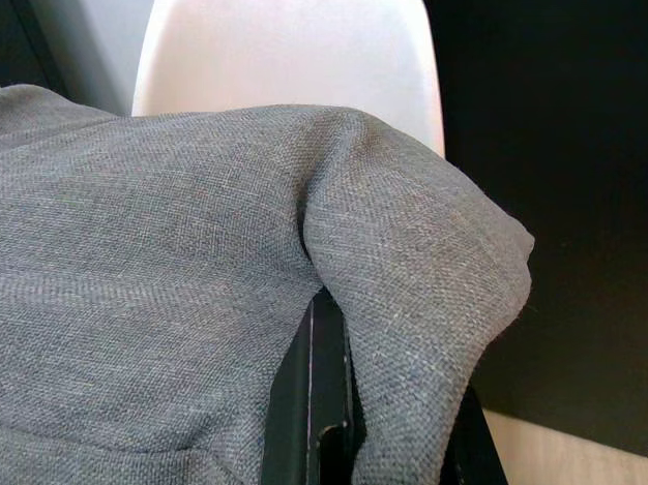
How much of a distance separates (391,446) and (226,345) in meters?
0.05

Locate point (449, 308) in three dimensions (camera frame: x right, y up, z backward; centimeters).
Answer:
(2.1, -1.1, -7.0)

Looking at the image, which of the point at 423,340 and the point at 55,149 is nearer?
the point at 423,340

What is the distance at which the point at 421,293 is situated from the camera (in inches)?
2.82

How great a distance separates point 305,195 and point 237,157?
21mm

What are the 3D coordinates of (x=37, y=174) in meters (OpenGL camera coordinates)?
(-0.078, 0.019, -0.112)

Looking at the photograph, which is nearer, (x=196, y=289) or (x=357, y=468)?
(x=357, y=468)

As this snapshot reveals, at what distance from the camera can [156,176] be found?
108mm

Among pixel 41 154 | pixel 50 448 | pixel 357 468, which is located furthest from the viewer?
pixel 41 154

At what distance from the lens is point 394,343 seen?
68 mm

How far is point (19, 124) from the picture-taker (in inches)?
5.79

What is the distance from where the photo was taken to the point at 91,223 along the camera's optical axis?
0.345 feet

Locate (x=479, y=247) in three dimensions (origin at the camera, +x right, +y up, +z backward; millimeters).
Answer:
(32, -1, -85)

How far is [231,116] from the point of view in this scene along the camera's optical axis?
4.69 inches

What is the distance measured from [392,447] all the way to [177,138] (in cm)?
9.4

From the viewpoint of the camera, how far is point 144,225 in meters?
0.10

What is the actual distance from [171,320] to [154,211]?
0.03 meters

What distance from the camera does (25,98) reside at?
168 mm

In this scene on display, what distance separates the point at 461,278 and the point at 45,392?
0.09 meters

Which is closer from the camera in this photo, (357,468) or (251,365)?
(357,468)

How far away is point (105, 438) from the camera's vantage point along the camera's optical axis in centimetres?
8.5

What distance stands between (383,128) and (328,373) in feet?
0.25

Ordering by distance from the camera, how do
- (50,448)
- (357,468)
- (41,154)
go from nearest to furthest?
(357,468)
(50,448)
(41,154)
